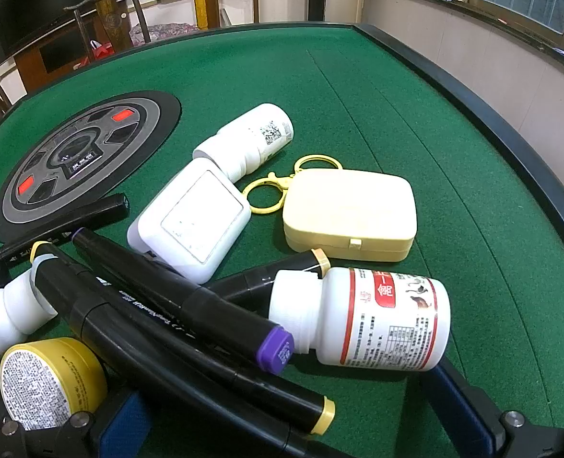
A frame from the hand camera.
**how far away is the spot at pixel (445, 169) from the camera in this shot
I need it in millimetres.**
roughly 185 millimetres

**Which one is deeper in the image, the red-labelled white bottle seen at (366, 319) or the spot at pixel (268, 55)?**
the spot at pixel (268, 55)

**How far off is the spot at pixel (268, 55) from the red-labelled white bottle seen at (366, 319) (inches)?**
roughly 15.1 inches

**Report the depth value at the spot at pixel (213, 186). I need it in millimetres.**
roughly 125 millimetres

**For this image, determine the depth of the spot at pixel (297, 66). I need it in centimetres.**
roughly 31.6 centimetres

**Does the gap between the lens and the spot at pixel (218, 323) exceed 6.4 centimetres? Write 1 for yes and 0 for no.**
1

